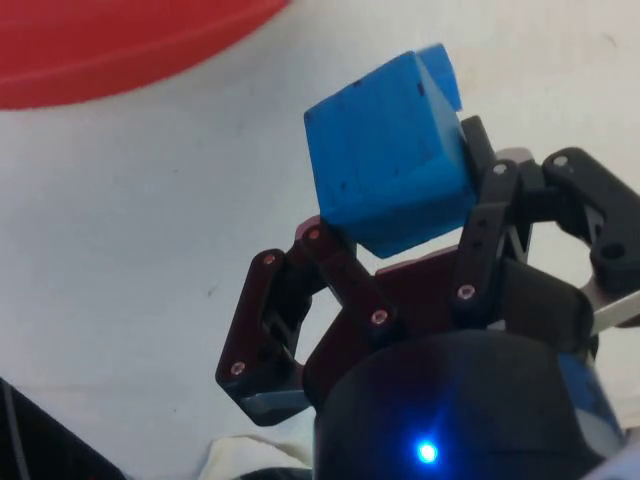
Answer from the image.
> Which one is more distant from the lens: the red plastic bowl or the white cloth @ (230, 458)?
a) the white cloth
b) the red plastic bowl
a
